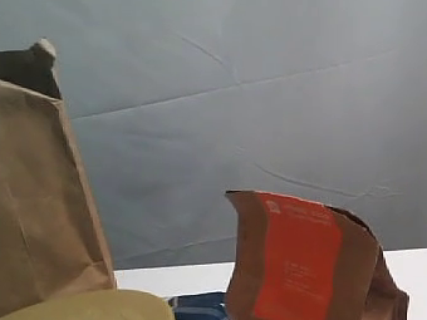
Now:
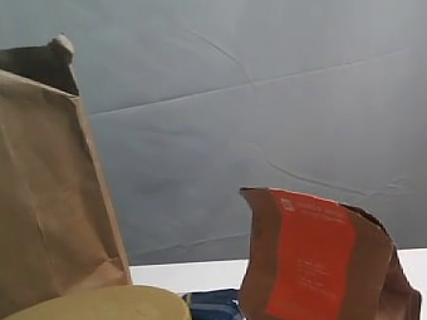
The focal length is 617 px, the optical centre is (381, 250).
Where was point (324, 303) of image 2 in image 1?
[311, 305]
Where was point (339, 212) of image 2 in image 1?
[325, 214]
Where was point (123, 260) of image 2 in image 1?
[108, 264]
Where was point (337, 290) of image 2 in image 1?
[323, 292]
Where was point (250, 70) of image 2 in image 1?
[237, 73]
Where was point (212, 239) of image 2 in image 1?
[200, 242]
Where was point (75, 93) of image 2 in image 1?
[58, 97]
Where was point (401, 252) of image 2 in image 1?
[387, 254]
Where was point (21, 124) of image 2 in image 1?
[3, 129]
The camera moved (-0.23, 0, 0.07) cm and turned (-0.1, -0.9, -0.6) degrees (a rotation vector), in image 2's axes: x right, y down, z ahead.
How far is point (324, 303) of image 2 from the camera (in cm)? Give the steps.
Same point in image 1: (311, 305)
Lens distortion: small
Corrected for the turn = (311, 305) rotated by (0.1, 0.9, 0.6) degrees = (320, 303)
Parallax in x = 320 - 324 = -4 px, too small to triangulate
Estimated depth ~ 38.1 cm
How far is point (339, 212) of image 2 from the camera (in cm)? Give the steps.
Same point in image 1: (325, 214)
Lens distortion: small
Corrected for the turn = (325, 214) rotated by (0.1, 0.9, 0.6) degrees = (335, 212)
Parallax in x = 335 - 339 = -4 px, too small to triangulate
Estimated depth ~ 35.4 cm
